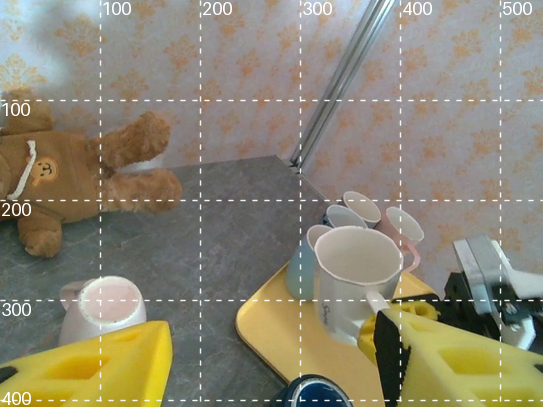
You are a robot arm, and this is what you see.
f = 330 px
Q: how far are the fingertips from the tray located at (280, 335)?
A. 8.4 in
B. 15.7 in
B
